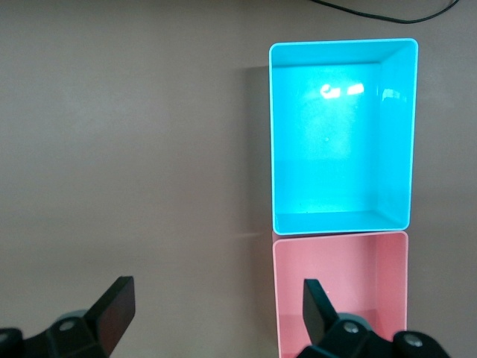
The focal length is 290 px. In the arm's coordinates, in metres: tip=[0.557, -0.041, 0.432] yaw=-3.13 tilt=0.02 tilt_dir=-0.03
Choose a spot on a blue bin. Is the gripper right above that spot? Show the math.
Blue bin: pixel (342, 42)
Spot straight below the gripper: (236, 184)
Gap right in the picture ≈ 0.175 m
Gap up in the picture ≈ 0.244 m
Picture right, in the arm's axes = (cos(yaw), sin(yaw)) = (cos(-3.13), sin(-3.13)) = (-1.000, -0.012)
Picture up, in the arm's axes = (-sin(yaw), cos(yaw)) = (0.012, -1.000)
Move = gap right * picture right + gap up * picture up = 0.175 * (-1.000, -0.012) + 0.244 * (0.012, -1.000) = (-0.172, -0.246) m
New position = tip + move = (0.557, -0.041) + (-0.172, -0.246) = (0.385, -0.287) m
Distance to move = sqrt((-0.172)^2 + (-0.246)^2) = 0.300 m
Lined up (within 0.02 m)? 0.300 >= 0.02, so no
